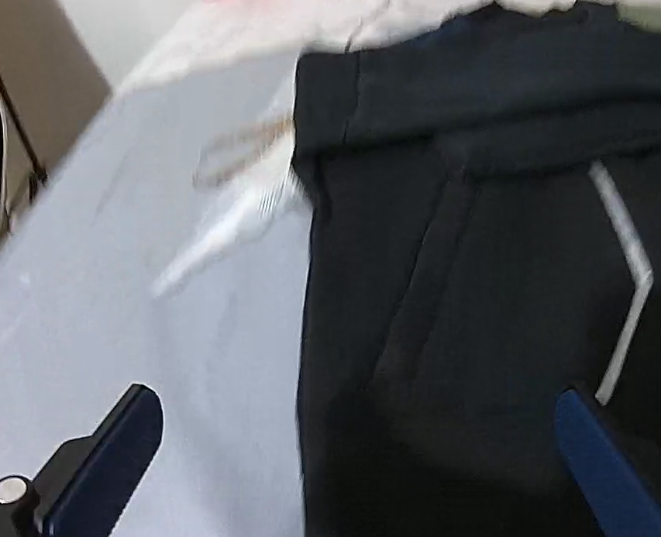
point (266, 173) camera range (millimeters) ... 314
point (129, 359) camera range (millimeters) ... 244
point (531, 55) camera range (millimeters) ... 304
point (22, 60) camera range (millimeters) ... 909
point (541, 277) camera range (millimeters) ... 192
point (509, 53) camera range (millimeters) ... 318
